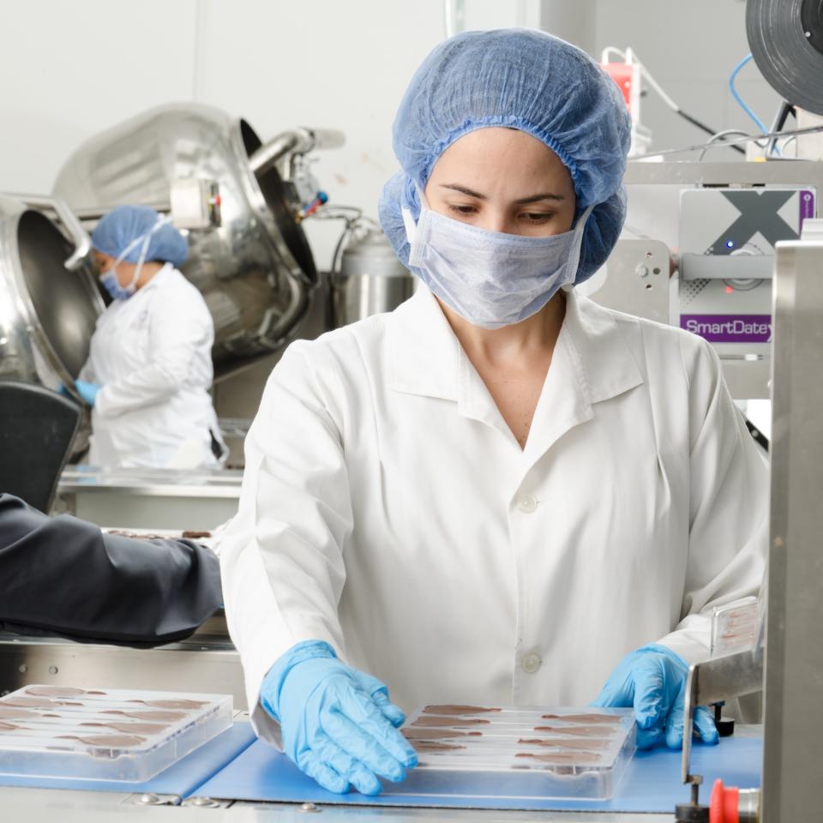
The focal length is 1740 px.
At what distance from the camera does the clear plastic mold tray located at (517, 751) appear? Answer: 1.39m
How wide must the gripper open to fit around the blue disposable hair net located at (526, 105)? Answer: 0.22m
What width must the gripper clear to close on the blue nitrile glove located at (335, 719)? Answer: 0.09m
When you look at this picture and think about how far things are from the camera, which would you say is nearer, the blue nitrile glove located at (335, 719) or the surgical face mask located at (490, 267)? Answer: The blue nitrile glove
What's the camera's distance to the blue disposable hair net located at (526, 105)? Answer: 1.65m
